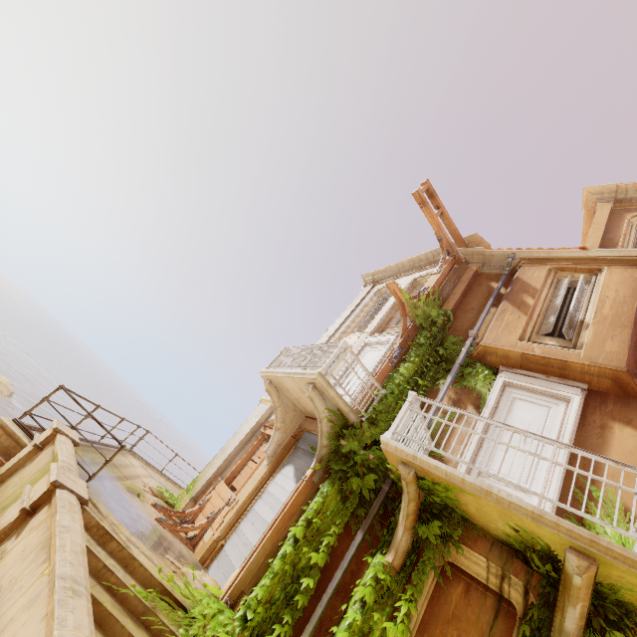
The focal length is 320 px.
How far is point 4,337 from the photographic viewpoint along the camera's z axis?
7425 cm

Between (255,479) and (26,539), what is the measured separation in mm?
6539

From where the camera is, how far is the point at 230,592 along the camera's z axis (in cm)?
617

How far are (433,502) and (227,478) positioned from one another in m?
7.34

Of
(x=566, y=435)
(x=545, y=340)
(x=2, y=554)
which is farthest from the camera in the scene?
(x=545, y=340)

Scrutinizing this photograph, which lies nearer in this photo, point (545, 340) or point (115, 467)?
point (545, 340)

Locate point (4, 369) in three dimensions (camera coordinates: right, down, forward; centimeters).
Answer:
(-5065, 827, 5138)

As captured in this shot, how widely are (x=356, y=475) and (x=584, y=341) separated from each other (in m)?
5.98

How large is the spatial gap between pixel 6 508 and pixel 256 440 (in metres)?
7.57

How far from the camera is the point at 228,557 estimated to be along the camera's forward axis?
776cm

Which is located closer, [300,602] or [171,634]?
[171,634]

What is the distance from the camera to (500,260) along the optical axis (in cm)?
1098

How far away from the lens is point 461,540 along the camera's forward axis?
553cm

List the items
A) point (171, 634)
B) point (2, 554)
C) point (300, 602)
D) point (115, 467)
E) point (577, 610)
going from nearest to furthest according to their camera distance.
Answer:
1. point (2, 554)
2. point (577, 610)
3. point (171, 634)
4. point (300, 602)
5. point (115, 467)

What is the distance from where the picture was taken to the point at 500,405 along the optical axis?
7285 millimetres

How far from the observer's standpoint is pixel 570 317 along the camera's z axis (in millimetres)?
8016

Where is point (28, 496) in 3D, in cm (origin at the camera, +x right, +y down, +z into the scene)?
(-360, 220, 395)

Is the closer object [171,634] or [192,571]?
[171,634]

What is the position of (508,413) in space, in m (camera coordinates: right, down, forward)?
(4.24, 2.13, 7.12)

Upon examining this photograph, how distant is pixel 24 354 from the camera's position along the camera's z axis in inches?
2968

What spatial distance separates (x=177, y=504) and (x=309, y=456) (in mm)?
5189

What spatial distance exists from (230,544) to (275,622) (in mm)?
2851

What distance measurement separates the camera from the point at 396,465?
5.89 metres
